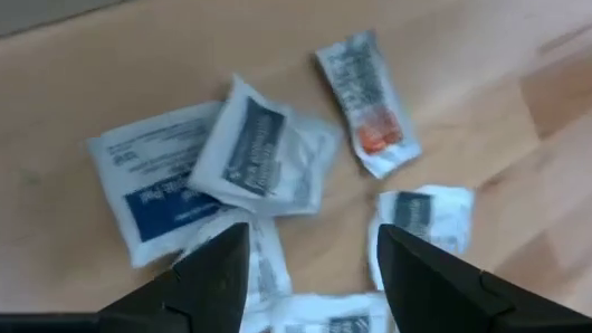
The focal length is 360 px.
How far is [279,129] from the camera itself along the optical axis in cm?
14.9

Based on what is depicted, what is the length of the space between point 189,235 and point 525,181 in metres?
0.184

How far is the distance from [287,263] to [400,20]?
125 mm

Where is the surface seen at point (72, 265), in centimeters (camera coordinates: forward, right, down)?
(12.0, -7.8, 3.4)

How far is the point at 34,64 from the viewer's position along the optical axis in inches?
4.68

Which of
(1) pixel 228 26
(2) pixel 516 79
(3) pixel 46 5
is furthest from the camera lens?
(2) pixel 516 79

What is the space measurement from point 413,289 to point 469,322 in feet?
0.062

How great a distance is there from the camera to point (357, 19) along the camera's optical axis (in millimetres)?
168

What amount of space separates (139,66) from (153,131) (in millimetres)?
24

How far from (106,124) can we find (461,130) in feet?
0.540

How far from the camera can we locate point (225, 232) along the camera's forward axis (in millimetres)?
95

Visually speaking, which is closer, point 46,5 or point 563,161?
point 46,5

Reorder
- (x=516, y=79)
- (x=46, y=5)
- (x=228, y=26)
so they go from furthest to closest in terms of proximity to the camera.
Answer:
(x=516, y=79) → (x=228, y=26) → (x=46, y=5)

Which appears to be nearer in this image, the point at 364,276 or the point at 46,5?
the point at 46,5

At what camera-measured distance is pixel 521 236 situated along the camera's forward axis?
0.202m

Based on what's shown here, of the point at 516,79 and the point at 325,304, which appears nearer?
the point at 325,304

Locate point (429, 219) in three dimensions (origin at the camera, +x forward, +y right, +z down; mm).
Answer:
(175, 64, 26)

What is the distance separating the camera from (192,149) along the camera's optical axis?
0.135 metres

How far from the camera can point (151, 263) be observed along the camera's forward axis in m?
0.129

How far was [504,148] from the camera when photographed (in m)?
0.200

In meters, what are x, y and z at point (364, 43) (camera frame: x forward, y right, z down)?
(0.167, 0.031, -0.056)

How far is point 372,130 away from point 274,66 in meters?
0.053

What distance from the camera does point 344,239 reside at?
161 millimetres
